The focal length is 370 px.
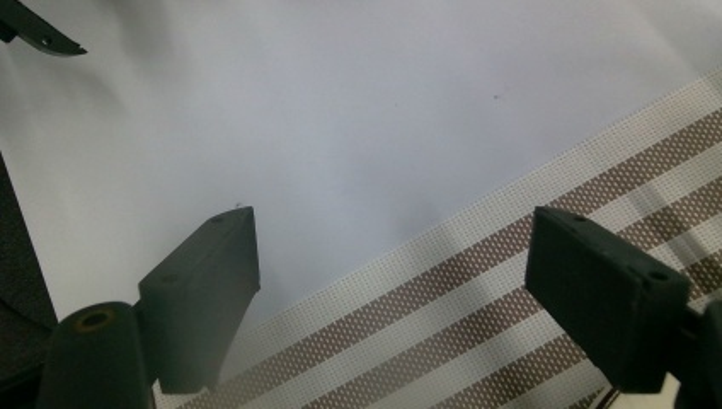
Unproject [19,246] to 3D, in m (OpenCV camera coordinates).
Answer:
(-0.219, 0.027, 0.236)

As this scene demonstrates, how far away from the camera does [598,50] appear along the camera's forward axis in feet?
0.522

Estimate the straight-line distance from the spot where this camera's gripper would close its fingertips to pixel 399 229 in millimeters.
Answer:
43

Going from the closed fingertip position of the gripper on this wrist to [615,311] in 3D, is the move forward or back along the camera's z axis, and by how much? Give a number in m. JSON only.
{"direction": "back", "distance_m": 0.046}

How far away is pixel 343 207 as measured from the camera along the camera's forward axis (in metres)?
0.159

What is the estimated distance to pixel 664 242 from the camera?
5.64 inches

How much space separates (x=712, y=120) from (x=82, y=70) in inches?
11.23

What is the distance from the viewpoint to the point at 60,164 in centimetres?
17.5

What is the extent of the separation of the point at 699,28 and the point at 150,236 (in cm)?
25.4

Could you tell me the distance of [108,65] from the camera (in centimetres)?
18.2

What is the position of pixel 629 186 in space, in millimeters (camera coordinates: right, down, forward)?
(108, -7, 148)

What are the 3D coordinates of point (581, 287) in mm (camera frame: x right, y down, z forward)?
(45, 17, 75)

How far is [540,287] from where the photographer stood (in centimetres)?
8.9

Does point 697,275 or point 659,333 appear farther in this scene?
point 697,275

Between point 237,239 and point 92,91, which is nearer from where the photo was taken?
point 237,239

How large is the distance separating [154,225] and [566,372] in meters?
0.181

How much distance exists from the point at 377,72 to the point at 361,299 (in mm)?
100

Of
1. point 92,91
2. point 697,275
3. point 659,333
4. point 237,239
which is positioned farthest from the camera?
point 92,91

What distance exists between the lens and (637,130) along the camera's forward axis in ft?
0.494

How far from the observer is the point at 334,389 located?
0.147 metres

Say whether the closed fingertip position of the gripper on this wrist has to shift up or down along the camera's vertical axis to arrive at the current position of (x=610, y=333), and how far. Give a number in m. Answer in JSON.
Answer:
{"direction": "down", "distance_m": 0.017}

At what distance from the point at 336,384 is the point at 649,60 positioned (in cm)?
18.8

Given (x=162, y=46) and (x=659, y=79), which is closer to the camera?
(x=659, y=79)

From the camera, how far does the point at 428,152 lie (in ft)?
0.521

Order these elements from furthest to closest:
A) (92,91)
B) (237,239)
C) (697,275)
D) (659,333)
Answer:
(92,91), (697,275), (237,239), (659,333)

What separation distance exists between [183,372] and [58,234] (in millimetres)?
150

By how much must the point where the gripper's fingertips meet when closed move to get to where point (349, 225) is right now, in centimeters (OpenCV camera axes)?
(-1.3, 0.3, 4.5)
